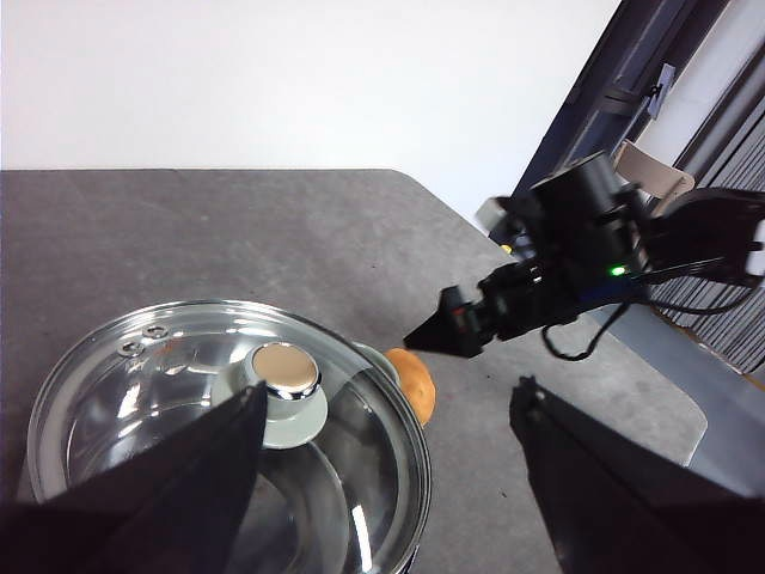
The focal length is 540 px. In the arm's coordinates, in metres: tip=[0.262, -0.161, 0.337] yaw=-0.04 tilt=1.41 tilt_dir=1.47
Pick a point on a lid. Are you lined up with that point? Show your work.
Lid: at (338, 502)
Going straight down, the gripper lands: below the picture
Error right in the picture ≈ 0.059 m
Error up in the picture ≈ 0.183 m
Picture right, in the arm's axes = (cos(yaw), sin(yaw)) = (cos(-0.04), sin(-0.04)) = (0.999, -0.040)
Picture up, in the arm's axes = (-sin(yaw), cos(yaw)) = (0.040, 0.999)
Move = error right × picture right + error up × picture up = 0.059 × (0.999, -0.040) + 0.183 × (0.040, 0.999) = (0.066, 0.180) m
Goal = tip + move = (0.262, -0.161) + (0.066, 0.180) = (0.328, 0.019) m
Distance to move = √(0.066² + 0.180²) = 0.192 m
Lined up (within 0.02 m)? 0.192 ≥ 0.02, so no
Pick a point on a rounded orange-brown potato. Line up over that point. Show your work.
Rounded orange-brown potato: at (418, 388)
Going straight down, the gripper lands: below the picture
Error right in the picture ≈ 0.119 m
Error up in the picture ≈ 0.306 m
Picture right, in the arm's axes = (cos(yaw), sin(yaw)) = (cos(-0.04), sin(-0.04)) = (0.999, -0.040)
Picture up, in the arm's axes = (-sin(yaw), cos(yaw)) = (0.040, 0.999)
Move = error right × picture right + error up × picture up = 0.119 × (0.999, -0.040) + 0.306 × (0.040, 0.999) = (0.131, 0.301) m
Goal = tip + move = (0.262, -0.161) + (0.131, 0.301) = (0.393, 0.140) m
Distance to move = √(0.131² + 0.301²) = 0.328 m
Lined up already (within 0.02 m)? 0.328 ≥ 0.02, so no
